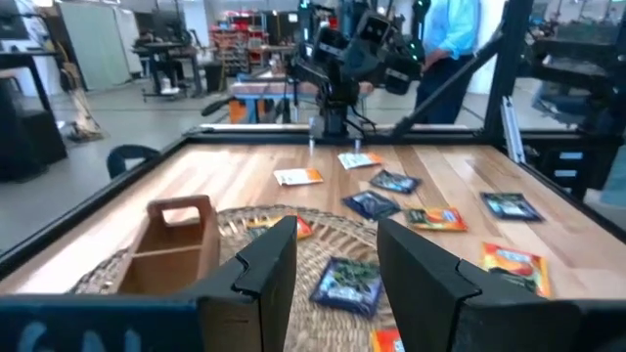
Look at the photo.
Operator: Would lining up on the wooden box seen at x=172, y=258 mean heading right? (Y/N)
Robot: N
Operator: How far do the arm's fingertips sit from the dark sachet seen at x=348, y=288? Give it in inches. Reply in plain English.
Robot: Straight-line range from the fingertips to the dark sachet seen at x=348, y=288: 8.6 inches.
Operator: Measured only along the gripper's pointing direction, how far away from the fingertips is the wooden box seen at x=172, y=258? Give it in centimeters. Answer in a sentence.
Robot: The forward distance from the fingertips along the approach axis to the wooden box seen at x=172, y=258 is 17.1 centimeters.
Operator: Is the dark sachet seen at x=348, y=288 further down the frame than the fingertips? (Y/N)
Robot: Y.
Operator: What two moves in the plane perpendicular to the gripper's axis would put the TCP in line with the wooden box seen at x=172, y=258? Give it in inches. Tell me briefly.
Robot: Go 6.0 inches left and 5.0 inches down.
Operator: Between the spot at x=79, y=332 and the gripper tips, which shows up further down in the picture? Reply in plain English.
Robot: The spot at x=79, y=332 is further down in the picture.
